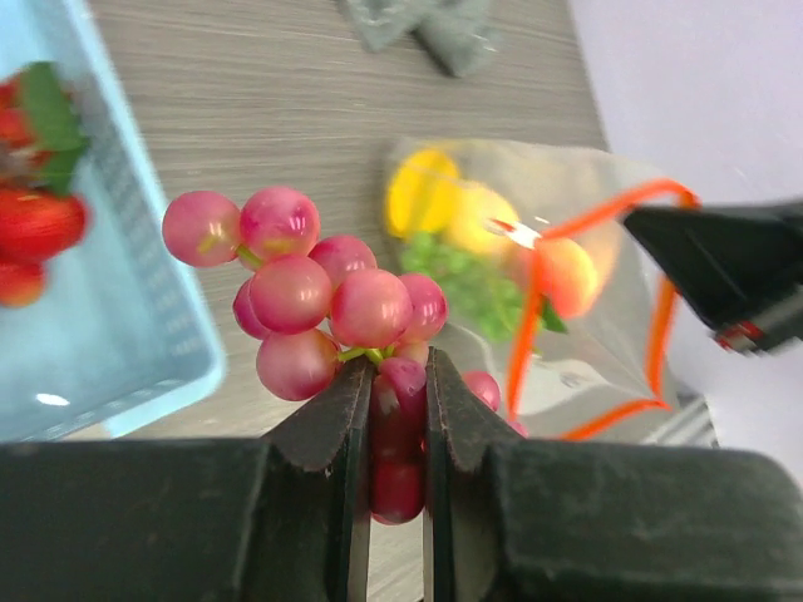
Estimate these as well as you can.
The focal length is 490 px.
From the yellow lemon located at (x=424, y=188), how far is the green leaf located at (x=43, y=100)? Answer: 10.5 in
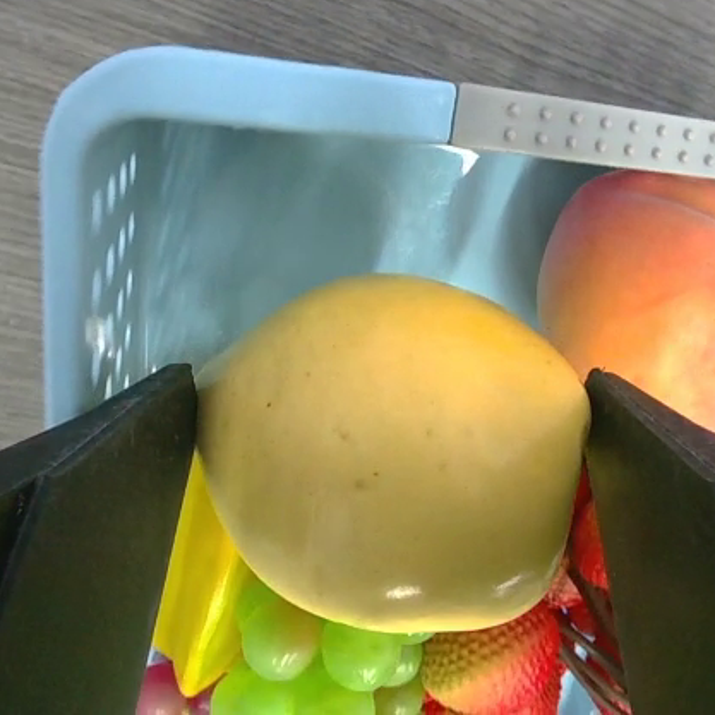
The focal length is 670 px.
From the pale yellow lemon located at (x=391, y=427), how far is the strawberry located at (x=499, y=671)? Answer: 3.9 in
